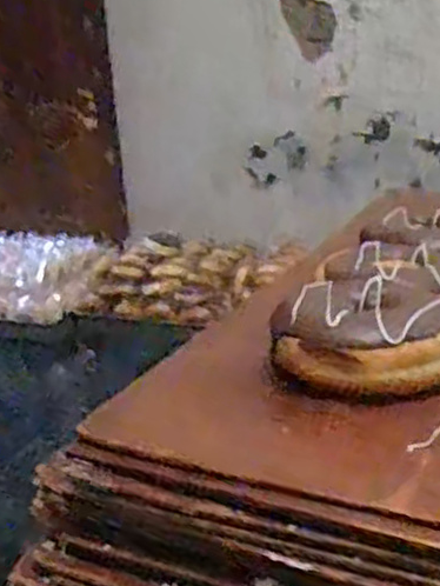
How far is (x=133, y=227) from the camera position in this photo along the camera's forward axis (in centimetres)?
258.6

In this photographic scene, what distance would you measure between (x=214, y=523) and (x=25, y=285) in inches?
77.91

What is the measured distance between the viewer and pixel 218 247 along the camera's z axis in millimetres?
2311

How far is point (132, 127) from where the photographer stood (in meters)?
2.513

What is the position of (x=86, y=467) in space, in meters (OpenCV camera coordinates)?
(-0.062, 0.081, 0.385)

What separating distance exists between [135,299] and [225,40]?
2.399 ft

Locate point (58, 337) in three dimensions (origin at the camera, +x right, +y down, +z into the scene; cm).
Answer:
(-40.8, 11.7, 216.2)

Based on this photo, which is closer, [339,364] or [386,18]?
[339,364]

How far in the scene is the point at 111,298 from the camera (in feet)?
7.208

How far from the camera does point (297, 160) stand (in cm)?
236.2

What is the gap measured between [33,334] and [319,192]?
0.843 m

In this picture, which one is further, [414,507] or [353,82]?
[353,82]

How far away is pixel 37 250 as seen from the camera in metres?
2.400

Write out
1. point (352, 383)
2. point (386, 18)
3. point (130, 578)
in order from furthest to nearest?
point (386, 18)
point (352, 383)
point (130, 578)

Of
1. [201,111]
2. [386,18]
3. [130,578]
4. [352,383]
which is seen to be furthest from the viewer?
[201,111]

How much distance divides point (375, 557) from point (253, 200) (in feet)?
7.043

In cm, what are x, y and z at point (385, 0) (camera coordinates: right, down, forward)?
(40.3, -69.2, 217.8)

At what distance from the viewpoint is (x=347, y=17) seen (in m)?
2.223

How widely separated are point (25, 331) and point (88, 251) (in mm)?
347

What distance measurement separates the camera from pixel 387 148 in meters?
2.229

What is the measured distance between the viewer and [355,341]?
0.411 meters

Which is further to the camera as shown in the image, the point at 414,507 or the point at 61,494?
the point at 61,494

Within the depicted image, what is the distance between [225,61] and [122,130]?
0.359 metres
